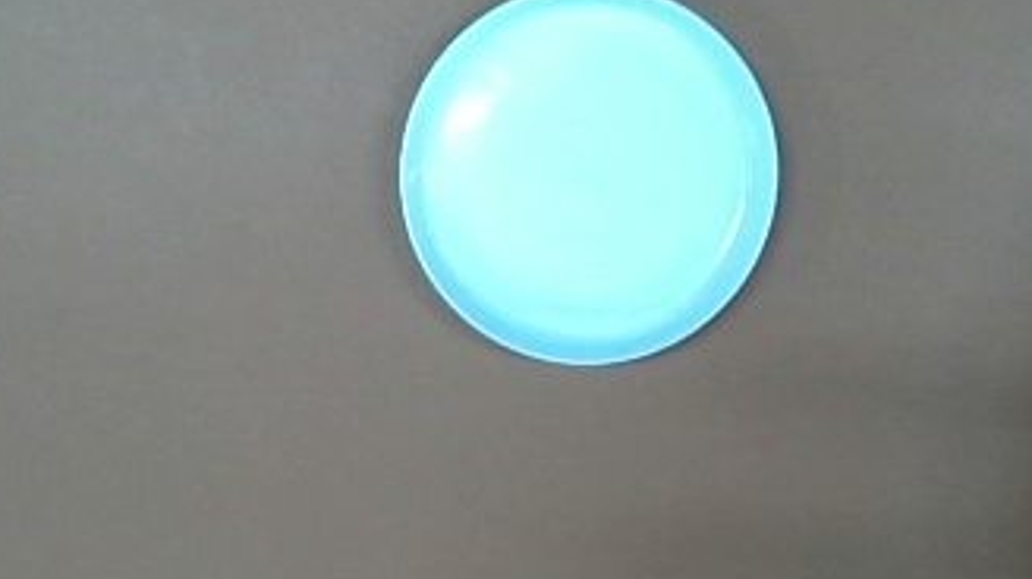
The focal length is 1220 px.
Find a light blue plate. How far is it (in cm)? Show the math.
Position in the image: (589, 177)
Endpoints: (409, 234), (770, 113)
Size in pixels = √((770 - 409)² + (234 - 113)²) = 381 px
Real size ≈ 18.6 cm
Depth = focal length × real size / size in pixels = 1220 × 18.6 / 381 = 59.6 cm
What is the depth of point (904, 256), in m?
0.614
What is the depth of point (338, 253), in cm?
62.6
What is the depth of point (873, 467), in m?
0.634
